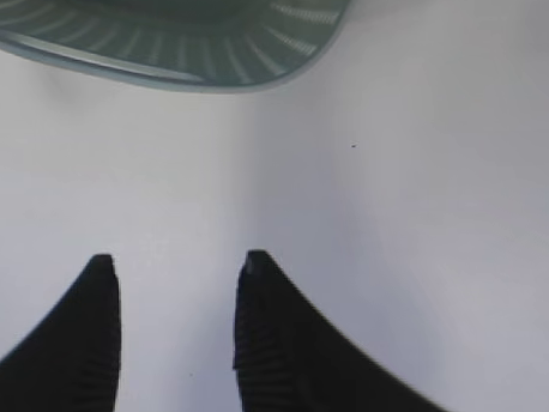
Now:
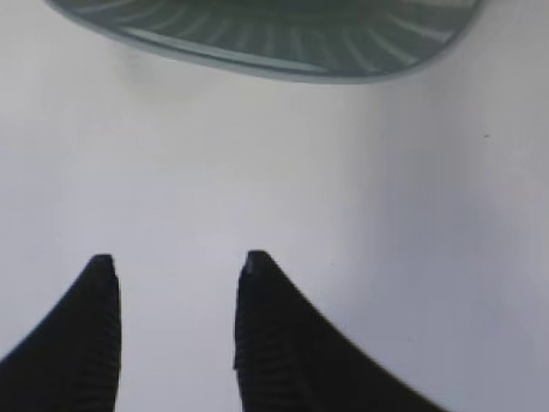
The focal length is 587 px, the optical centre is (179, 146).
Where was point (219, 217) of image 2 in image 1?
[112, 222]
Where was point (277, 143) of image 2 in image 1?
[168, 148]
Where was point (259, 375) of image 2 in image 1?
on the gripper
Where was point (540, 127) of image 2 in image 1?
[405, 135]
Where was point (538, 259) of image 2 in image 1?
[405, 256]
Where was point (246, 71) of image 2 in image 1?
[124, 78]
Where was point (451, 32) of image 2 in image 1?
[316, 46]
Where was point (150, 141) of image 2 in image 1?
[41, 147]
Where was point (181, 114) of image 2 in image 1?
[73, 119]
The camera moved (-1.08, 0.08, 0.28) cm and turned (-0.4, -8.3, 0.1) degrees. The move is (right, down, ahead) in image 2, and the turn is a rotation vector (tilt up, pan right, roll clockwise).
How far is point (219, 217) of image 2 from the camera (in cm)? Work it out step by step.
In image 1: (112, 222)
Lens distortion: small
Corrected for the turn = (112, 222) rotated by (0.4, 8.3, -0.1) degrees = (197, 217)
Disparity in x = 197 - 219 = -22 px
Pixels from centre = 197 - 179 = 18 px
Depth = (focal length * move right - pixels from centre * move ahead) / disparity = (587 * (-1.08) - 18 * 0.28) / (-22) = (-633.96 - 5.04) / (-22) = -639 / (-22) = 29.0 cm
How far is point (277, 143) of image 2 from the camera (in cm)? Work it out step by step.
In image 1: (168, 148)
Lens distortion: small
Corrected for the turn = (168, 148) rotated by (0.4, 8.3, -0.1) degrees = (253, 144)
Disparity in x = 253 - 277 = -24 px
Pixels from centre = 253 - 179 = 74 px
Depth = (focal length * move right - pixels from centre * move ahead) / disparity = (587 * (-1.08) - 74 * 0.28) / (-24) = (-633.96 - 20.72) / (-24) = -654.68 / (-24) = 27.3 cm
